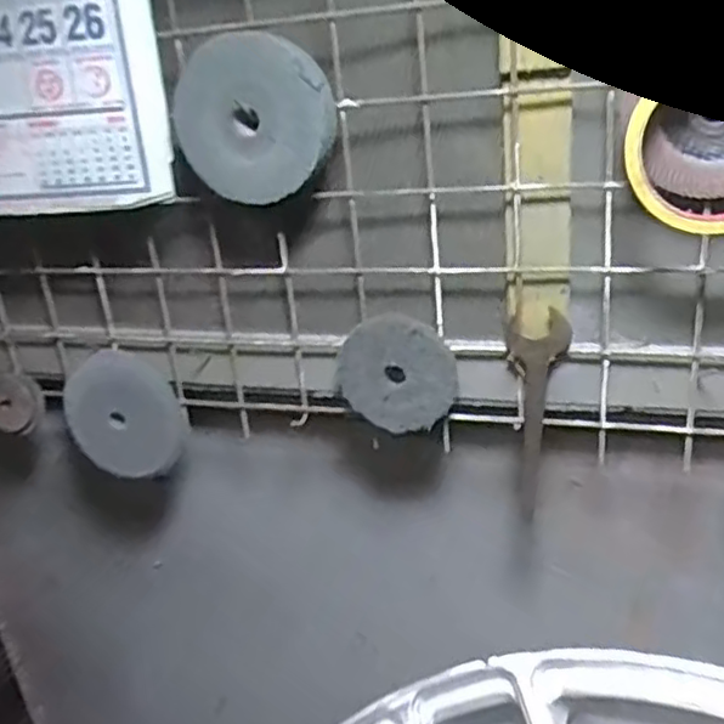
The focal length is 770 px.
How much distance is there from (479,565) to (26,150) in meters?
0.471

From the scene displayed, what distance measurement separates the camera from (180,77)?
1.582ft

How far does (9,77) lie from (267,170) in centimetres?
18.6

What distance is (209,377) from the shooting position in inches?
23.68

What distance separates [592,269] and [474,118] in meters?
0.118

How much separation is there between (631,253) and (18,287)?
486mm

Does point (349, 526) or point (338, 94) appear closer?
point (338, 94)

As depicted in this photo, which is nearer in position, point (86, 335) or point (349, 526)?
point (86, 335)

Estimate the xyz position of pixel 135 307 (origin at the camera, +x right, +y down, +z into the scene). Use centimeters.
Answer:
(-17.8, -4.2, 60.1)

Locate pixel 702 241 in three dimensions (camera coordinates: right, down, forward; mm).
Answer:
(198, -70, 446)

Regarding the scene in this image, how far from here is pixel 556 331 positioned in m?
0.491

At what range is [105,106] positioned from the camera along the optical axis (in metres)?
0.498

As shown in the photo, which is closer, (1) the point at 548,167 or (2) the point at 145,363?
(1) the point at 548,167

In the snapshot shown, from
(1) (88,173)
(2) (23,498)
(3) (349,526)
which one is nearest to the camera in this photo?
(1) (88,173)

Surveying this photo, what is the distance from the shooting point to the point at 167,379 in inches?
23.78

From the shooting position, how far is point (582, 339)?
498mm

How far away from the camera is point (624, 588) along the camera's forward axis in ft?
1.980

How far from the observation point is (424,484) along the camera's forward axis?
0.637 metres

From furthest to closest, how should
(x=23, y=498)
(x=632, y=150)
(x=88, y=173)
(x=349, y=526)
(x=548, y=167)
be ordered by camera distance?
(x=23, y=498) > (x=349, y=526) > (x=88, y=173) > (x=548, y=167) > (x=632, y=150)

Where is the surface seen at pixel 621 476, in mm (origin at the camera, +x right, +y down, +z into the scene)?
(193, 85, 569)

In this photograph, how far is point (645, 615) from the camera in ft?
1.987

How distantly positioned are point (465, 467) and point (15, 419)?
1.245 ft

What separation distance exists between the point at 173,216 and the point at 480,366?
0.247 meters
